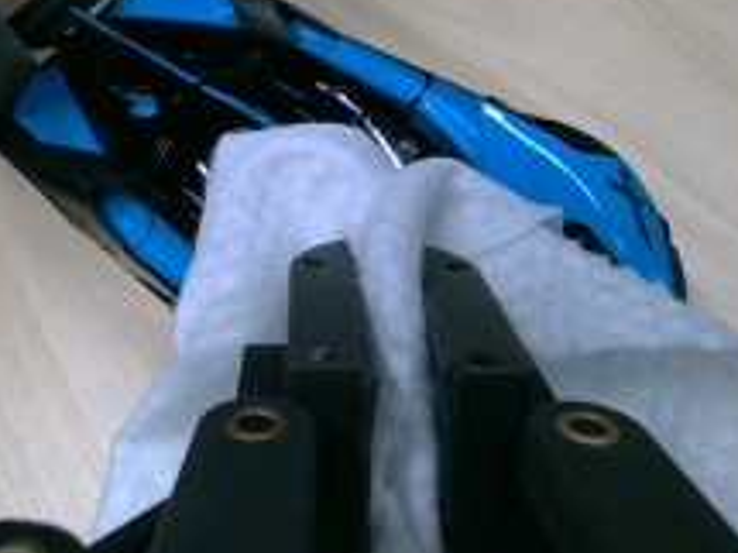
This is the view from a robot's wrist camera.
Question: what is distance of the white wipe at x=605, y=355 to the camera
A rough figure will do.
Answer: The depth is 4 in.

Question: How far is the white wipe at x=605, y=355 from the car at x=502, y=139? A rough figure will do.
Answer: Best guess: 2 in.

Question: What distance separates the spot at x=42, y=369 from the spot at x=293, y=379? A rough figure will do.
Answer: Estimated: 4 in.

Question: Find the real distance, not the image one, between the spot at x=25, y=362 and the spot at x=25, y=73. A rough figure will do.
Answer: They're about 2 in apart.

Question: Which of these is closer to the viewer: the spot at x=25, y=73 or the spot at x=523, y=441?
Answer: It looks like the spot at x=523, y=441 is nearer.

